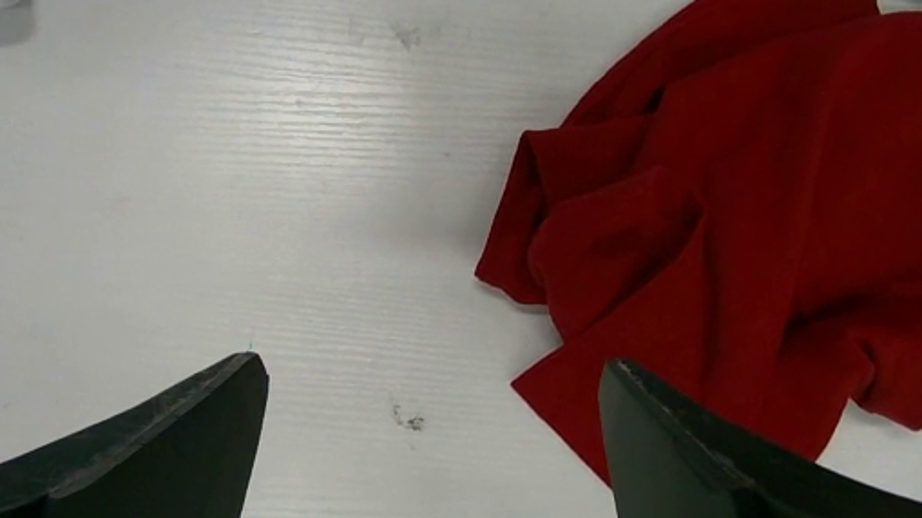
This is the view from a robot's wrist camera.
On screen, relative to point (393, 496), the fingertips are higher.
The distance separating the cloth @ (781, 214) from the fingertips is 0.215 m.
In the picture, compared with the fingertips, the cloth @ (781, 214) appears higher.
